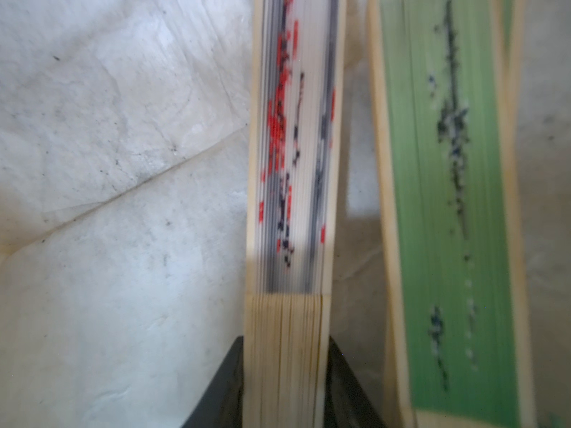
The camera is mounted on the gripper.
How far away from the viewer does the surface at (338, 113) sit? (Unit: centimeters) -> The surface at (338, 113) is at a depth of 8.3 centimeters.
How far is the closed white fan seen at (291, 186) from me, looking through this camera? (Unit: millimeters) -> The depth of the closed white fan seen at (291, 186) is 84 millimeters.
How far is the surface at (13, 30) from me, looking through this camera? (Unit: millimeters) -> The distance from the camera to the surface at (13, 30) is 102 millimeters.
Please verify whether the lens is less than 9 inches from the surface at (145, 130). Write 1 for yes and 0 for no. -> 1
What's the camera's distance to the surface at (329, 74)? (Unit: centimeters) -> The surface at (329, 74) sits 8.2 centimeters from the camera.
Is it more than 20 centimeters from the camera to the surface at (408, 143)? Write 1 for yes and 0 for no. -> 0
